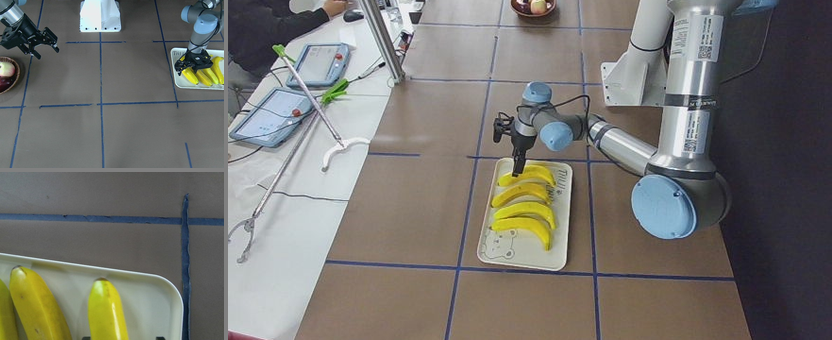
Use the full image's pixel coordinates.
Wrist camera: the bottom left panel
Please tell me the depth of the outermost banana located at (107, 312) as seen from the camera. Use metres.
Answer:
Around 0.159 m.
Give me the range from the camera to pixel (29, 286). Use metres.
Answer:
Its depth is about 0.182 m.
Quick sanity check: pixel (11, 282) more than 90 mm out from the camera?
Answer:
Yes
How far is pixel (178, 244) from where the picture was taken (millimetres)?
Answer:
Roughly 205 mm from the viewpoint.
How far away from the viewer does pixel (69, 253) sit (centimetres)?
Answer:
22.0 cm.
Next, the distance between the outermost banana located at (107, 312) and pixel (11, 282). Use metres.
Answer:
I get 0.116 m.
